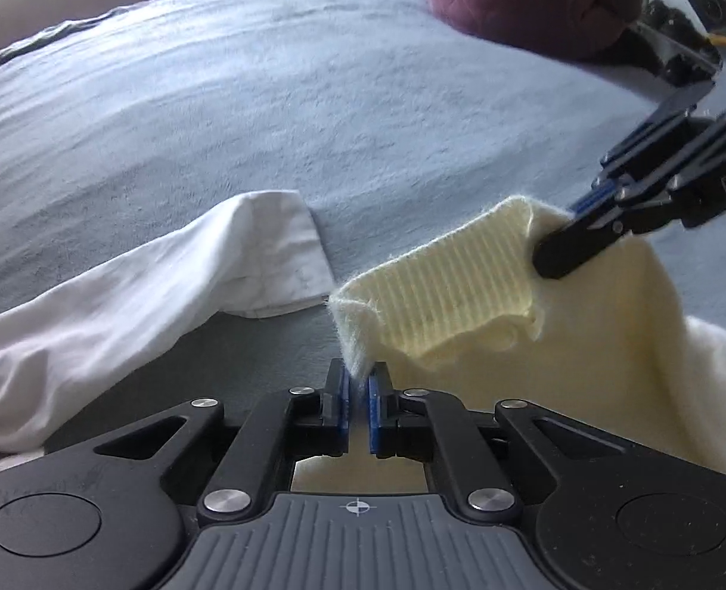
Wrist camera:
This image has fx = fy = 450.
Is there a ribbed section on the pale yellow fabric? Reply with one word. Yes
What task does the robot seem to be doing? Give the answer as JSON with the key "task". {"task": "handling a knitted garment, possibly to fold or straighten it"}
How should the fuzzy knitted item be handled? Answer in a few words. Grip gently, avoid snagging the knit.
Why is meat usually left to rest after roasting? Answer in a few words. To help it keep its juices.
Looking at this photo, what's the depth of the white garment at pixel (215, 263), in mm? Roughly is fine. ~258 mm.
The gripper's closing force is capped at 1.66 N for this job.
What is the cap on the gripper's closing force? The closing force is capped at 1.66 N.
